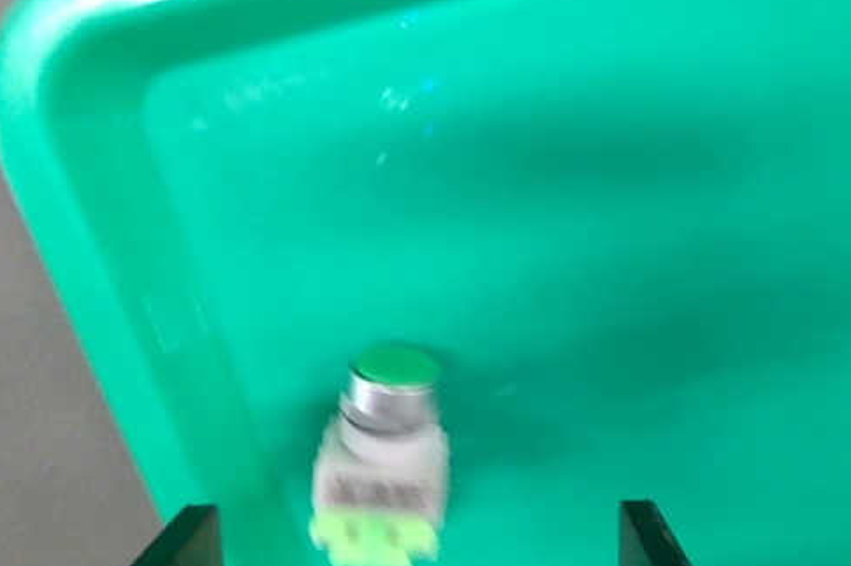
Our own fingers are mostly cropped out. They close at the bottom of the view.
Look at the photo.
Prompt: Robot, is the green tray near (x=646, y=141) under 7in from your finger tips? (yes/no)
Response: Yes

